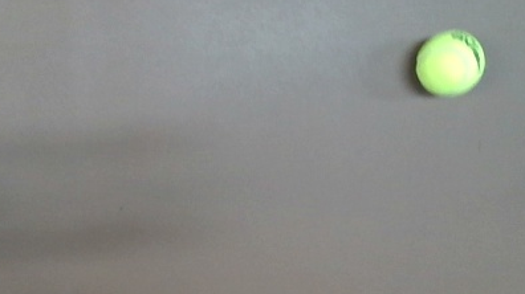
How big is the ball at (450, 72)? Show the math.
Real size ~ 6.7 cm
Edges: (450, 31), (450, 96)
Apparent size = 96 - 31 = 65 px
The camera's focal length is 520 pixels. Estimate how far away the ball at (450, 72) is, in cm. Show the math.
Depth = focal length * real size / apparent size = 520 * 6.7 / 65 = 53.6 cm
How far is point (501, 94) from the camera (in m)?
0.590
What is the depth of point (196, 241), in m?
0.631
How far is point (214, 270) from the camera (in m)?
0.640
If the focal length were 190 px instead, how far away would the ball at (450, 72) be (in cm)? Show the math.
Depth = focal length * real size / apparent size = 190 * 6.7 / 65 = 19.6 cm
